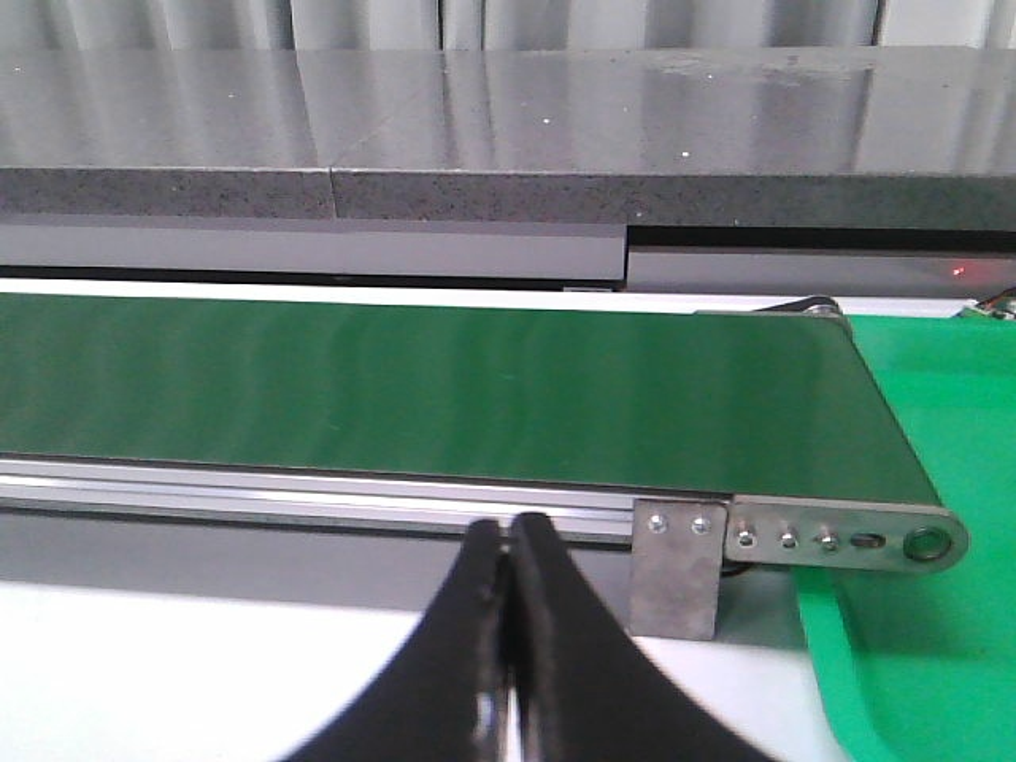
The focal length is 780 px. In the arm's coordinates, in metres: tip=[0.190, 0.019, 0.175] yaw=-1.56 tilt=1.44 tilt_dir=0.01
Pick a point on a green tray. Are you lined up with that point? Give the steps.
Green tray: at (937, 637)
Spot straight below the gripper: below the picture
Offset right in the picture ≈ 0.163 m
Offset up in the picture ≈ 0.135 m
Picture right, in the arm's axes = (cos(yaw), sin(yaw)) = (cos(-1.56), sin(-1.56)) = (0.011, -1.000)
Picture up, in the arm's axes = (-sin(yaw), cos(yaw)) = (1.000, 0.011)
Move = offset right × picture right + offset up × picture up = 0.163 × (0.011, -1.000) + 0.135 × (1.000, 0.011) = (0.137, -0.162) m
New position = tip + move = (0.190, 0.019) + (0.137, -0.162) = (0.327, -0.143) m
Length of the move = √(0.137² + (-0.162)²) = 0.212 m
Lined up (within 0.02 m)? 0.212 ≥ 0.02, so no
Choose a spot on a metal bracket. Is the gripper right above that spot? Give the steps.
Metal bracket: at (681, 562)
Spot straight below the gripper: below the picture
Offset right in the picture ≈ 0.061 m
Offset up in the picture ≈ 0.138 m
Picture right, in the arm's axes = (cos(yaw), sin(yaw)) = (cos(-1.56), sin(-1.56)) = (0.011, -1.000)
Picture up, in the arm's axes = (-sin(yaw), cos(yaw)) = (1.000, 0.011)
Move = offset right × picture right + offset up × picture up = 0.061 × (0.011, -1.000) + 0.138 × (1.000, 0.011) = (0.139, -0.059) m
New position = tip + move = (0.190, 0.019) + (0.139, -0.059) = (0.329, -0.040) m
Length of the move = √(0.139² + (-0.059)²) = 0.151 m
Lined up (within 0.02 m)? 0.151 ≥ 0.02, so no
